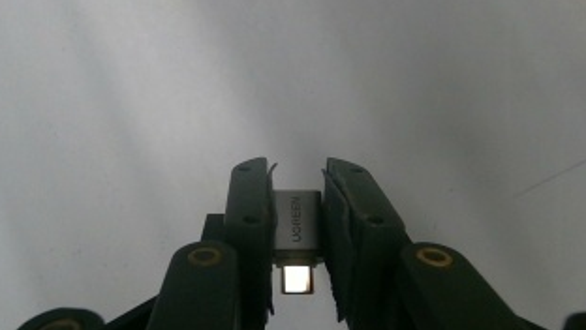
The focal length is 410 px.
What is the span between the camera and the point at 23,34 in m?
0.158

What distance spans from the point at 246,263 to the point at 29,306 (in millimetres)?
121

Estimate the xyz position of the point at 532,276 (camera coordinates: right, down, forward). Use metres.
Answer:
(0.080, 0.038, 0.141)

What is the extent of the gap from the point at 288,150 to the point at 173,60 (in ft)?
0.184

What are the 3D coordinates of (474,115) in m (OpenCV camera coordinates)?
(0.063, -0.017, 0.148)

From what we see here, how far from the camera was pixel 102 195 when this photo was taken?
0.490 ft

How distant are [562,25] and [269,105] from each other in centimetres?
10.6

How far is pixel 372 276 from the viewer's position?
7.3 cm

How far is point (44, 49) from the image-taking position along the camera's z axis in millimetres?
157

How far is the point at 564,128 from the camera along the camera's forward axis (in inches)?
5.77

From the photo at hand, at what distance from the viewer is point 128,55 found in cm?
15.6

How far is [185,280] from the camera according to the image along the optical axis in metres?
0.063

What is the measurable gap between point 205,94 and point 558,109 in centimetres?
12.4

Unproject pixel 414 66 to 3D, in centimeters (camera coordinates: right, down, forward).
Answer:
(4.3, -3.5, 15.1)

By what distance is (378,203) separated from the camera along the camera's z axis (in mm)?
79

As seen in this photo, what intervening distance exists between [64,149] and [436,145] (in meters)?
0.138

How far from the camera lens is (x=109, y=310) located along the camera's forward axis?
0.144 meters
